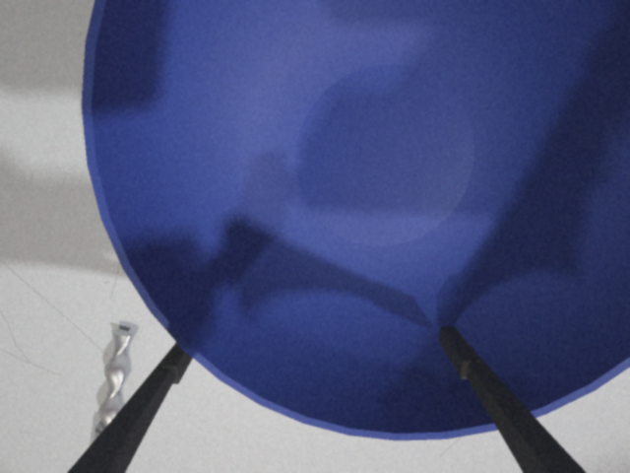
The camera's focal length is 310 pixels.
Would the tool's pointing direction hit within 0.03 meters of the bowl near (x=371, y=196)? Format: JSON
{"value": false}
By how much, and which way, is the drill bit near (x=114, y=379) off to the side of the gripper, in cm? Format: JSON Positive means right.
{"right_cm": -10.8}
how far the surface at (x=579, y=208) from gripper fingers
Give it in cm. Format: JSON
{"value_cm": 11.0}
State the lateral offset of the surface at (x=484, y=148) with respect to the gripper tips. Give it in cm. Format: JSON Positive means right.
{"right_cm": 7.0}
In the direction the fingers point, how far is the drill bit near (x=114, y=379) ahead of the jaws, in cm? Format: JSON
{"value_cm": 2.7}
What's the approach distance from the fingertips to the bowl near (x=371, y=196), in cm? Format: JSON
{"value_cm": 3.1}
